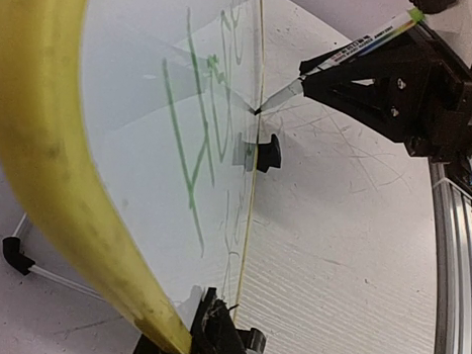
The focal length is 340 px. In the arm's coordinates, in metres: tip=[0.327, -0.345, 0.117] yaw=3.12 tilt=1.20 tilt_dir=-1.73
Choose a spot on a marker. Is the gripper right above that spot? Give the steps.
Marker: pixel (405, 20)
Going straight down, the gripper lands at: (192, 312)
Error right in the image ≈ 0.125 m
Error up in the image ≈ 0.154 m
Image right, in the arm's axes = (cos(yaw), sin(yaw)) = (cos(3.12), sin(3.12)) = (-1.000, 0.022)
Image up, in the arm's axes = (-sin(yaw), cos(yaw)) = (-0.022, -1.000)
Move = error right × image right + error up × image up = 0.125 × (-1.000, 0.022) + 0.154 × (-0.022, -1.000) = (-0.128, -0.151) m
Target = tip + move = (0.327, -0.345) + (-0.128, -0.151) = (0.199, -0.496) m
Distance to move = √((-0.128)² + (-0.151)²) = 0.198 m
Lined up (within 0.02 m)? 0.198 ≥ 0.02, so no
